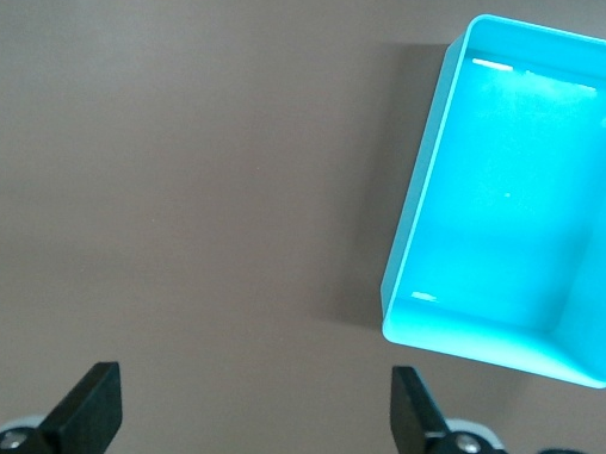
(1) How far would I have to move to get from the bin near (520, 259) to the spot at (241, 383) in a straight line?
Solution: 38.0 cm.
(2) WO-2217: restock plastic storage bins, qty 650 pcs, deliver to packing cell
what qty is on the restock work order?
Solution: 650 pcs
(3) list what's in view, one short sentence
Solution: A blue open-topped bin on a plain grey-brown surface, with two black gripper fingers at the bottom edge.
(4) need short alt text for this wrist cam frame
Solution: Empty blue bin beside an open gripper
(5) Guess how far the spot at (413, 229) is from the lens.
Solution: 45.6 cm.
(6) Depth to the spot at (504, 244), please.
Solution: 55.2 cm.
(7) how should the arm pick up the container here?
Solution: Pinch one side wall at the rim
(8) Need depth of the bin near (520, 259) from the camera.
Solution: 55.6 cm.
